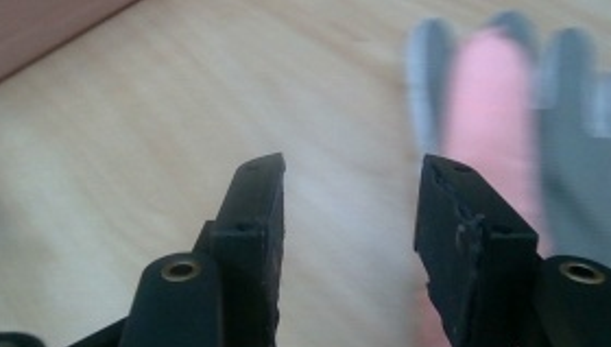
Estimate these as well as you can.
The camera sees the blurred grey-and-pink glove seen at (x=596, y=132) at a depth of 19.5 cm.
Looking through the camera, the spot at pixel (x=306, y=345) is about 18.9 cm away.
The camera sees the spot at pixel (x=160, y=186) at a depth of 23.7 cm.
From the lens, the spot at pixel (x=225, y=18) is about 30.4 cm away.
The depth offset of the spot at pixel (x=73, y=175) relative to the spot at pixel (x=461, y=234) is 16.6 cm.
